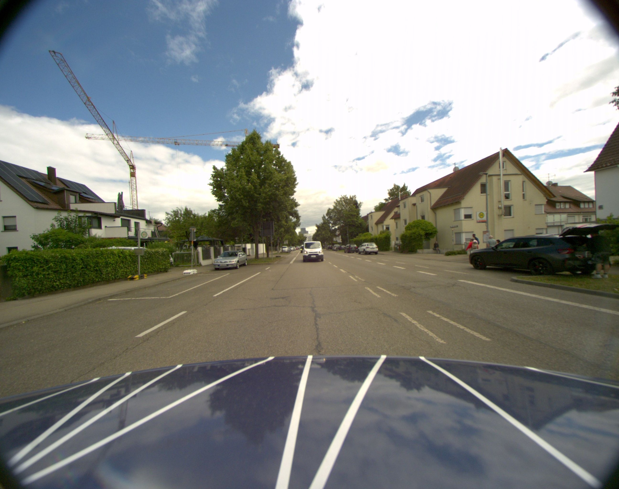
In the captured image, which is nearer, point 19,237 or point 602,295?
point 602,295

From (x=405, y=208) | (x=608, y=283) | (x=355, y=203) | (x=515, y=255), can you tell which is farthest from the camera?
(x=355, y=203)

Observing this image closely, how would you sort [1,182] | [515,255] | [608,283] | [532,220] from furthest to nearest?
1. [532,220]
2. [1,182]
3. [515,255]
4. [608,283]

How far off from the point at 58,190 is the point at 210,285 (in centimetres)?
2560

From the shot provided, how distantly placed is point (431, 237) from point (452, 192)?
21.5 ft

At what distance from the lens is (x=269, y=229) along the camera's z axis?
23771mm

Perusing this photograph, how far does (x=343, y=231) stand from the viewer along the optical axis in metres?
62.9

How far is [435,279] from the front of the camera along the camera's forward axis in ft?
31.8

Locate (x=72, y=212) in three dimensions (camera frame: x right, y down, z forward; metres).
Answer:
(-22.01, -3.22, 20.13)

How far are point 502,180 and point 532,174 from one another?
3.93 meters

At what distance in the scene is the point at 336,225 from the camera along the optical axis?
224 feet

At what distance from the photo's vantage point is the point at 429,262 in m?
17.5

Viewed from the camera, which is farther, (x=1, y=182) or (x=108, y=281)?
(x=1, y=182)

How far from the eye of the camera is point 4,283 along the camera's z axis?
661 centimetres

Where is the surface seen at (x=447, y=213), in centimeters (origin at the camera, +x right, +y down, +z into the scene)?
(1705, -420, 2705)

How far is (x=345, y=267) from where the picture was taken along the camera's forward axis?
15.8 m

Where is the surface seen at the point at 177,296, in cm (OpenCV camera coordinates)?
(-493, 183, 804)

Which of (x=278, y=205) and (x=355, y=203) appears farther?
(x=355, y=203)

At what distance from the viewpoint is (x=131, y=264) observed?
11157mm

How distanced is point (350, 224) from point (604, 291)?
5381cm

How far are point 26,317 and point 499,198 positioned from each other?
3477 centimetres

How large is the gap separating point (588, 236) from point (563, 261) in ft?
5.12

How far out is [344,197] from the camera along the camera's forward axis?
6179 cm
